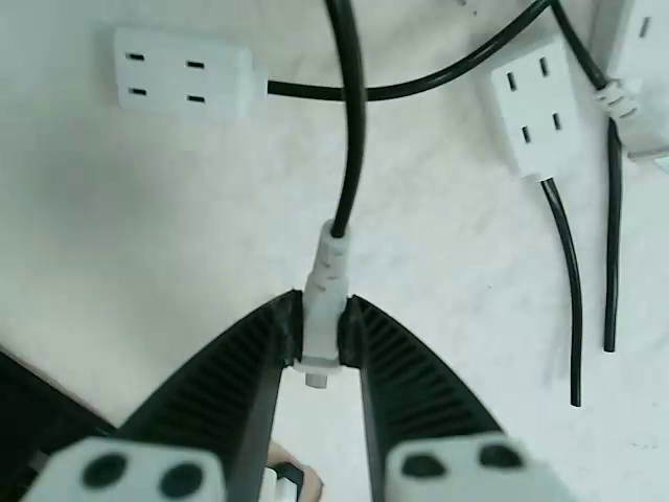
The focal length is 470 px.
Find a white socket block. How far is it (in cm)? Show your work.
Pixel: (183, 76)
Edge pixels: (115, 66), (266, 90)
Size in the image = sqrt((266 - 115)^2 + (90 - 66)^2) = 153 px
Real size: about 5.9 cm
Depth = focal length * real size / size in the image = 470 * 5.9 / 153 = 18.1 cm
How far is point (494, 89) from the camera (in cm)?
17.8
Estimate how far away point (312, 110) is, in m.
0.20
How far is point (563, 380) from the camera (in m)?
0.26
